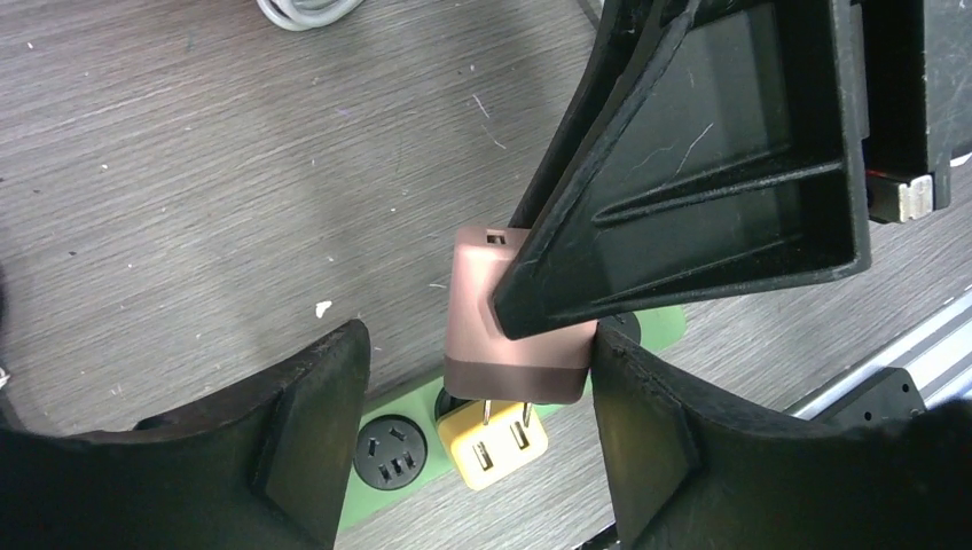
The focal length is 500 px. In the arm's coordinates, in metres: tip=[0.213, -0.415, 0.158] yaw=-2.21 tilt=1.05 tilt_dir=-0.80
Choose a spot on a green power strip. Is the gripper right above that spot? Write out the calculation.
Green power strip: pixel (409, 403)
Spot straight below the gripper: (477, 337)
Offset right in the picture ≈ -0.006 m
Offset up in the picture ≈ -0.028 m
Picture right, in the arm's axes = (cos(yaw), sin(yaw)) = (cos(-2.21), sin(-2.21)) = (-0.597, -0.803)
Picture up, in the arm's axes = (-sin(yaw), cos(yaw)) = (0.803, -0.597)
Move = offset right * picture right + offset up * picture up = -0.006 * (-0.597, -0.803) + (-0.028) * (0.803, -0.597) = (-0.019, 0.022) m
Goal = tip + move = (0.213, -0.415) + (-0.019, 0.022) = (0.194, -0.393) m
Distance to move = sqrt((-0.019)^2 + 0.022^2) = 0.029 m
Lined up (within 0.02 m)? 0.029 >= 0.02, so no
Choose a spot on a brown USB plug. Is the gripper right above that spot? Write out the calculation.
Brown USB plug: pixel (527, 371)
Spot straight below the gripper: (477, 337)
Offset right in the picture ≈ 0.009 m
Offset up in the picture ≈ -0.009 m
Picture right, in the arm's axes = (cos(yaw), sin(yaw)) = (cos(-2.21), sin(-2.21)) = (-0.597, -0.803)
Picture up, in the arm's axes = (-sin(yaw), cos(yaw)) = (0.803, -0.597)
Move = offset right * picture right + offset up * picture up = 0.009 * (-0.597, -0.803) + (-0.009) * (0.803, -0.597) = (-0.013, -0.002) m
Goal = tip + move = (0.213, -0.415) + (-0.013, -0.002) = (0.200, -0.417) m
Distance to move = sqrt((-0.013)^2 + (-0.002)^2) = 0.013 m
Lined up (within 0.02 m)? 0.013 < 0.02, so yes
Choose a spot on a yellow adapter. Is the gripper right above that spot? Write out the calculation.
Yellow adapter: pixel (491, 447)
Spot straight below the gripper: (477, 337)
Offset right in the picture ≈ 0.022 m
Offset up in the picture ≈ -0.043 m
Picture right, in the arm's axes = (cos(yaw), sin(yaw)) = (cos(-2.21), sin(-2.21)) = (-0.597, -0.803)
Picture up, in the arm's axes = (-sin(yaw), cos(yaw)) = (0.803, -0.597)
Move = offset right * picture right + offset up * picture up = 0.022 * (-0.597, -0.803) + (-0.043) * (0.803, -0.597) = (-0.048, 0.008) m
Goal = tip + move = (0.213, -0.415) + (-0.048, 0.008) = (0.165, -0.407) m
Distance to move = sqrt((-0.048)^2 + 0.008^2) = 0.049 m
Lined up (within 0.02 m)? 0.049 >= 0.02, so no
